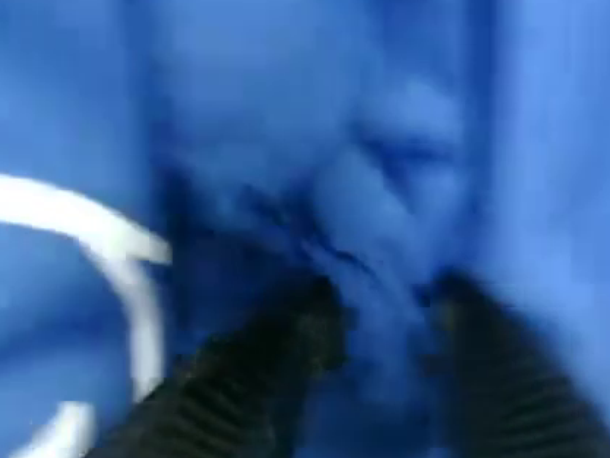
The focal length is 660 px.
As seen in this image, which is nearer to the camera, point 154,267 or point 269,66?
point 269,66

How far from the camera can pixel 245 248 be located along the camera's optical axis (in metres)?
0.127

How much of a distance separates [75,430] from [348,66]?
9.2 centimetres

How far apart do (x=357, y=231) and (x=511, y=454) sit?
49mm

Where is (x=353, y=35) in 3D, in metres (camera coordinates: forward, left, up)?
(0.104, -0.008, 0.030)

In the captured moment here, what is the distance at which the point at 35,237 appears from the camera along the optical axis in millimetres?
123

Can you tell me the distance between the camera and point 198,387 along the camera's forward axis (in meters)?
0.100

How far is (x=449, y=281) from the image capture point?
0.123 metres

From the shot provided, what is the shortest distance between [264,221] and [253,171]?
0.034ft

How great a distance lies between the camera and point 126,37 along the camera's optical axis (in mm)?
107

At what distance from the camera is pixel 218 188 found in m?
0.121

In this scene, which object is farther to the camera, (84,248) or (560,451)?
(84,248)

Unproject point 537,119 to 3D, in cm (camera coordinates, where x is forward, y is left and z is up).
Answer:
(10.2, -3.6, 1.7)

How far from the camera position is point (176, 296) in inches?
5.18

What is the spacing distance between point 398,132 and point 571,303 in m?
0.044

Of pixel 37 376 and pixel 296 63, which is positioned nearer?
pixel 296 63

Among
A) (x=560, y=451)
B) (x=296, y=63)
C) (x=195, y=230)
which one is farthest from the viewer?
(x=195, y=230)

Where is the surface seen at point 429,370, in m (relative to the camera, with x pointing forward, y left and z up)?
(0.131, -0.025, -0.028)

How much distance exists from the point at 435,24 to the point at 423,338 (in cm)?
6.0

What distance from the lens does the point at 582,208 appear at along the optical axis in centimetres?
11.0

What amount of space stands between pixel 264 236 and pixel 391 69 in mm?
39

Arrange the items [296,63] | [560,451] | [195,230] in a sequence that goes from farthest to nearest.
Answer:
[195,230]
[296,63]
[560,451]

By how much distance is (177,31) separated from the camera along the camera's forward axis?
0.106m
